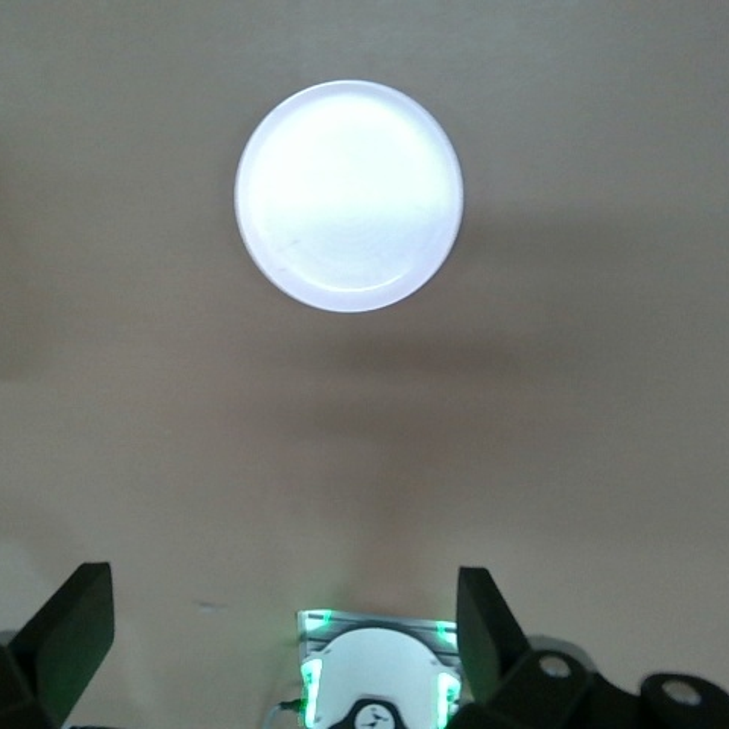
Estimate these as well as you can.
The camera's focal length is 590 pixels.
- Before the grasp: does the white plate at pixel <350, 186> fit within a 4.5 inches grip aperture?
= No.
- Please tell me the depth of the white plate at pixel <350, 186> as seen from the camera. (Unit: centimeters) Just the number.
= 48.4
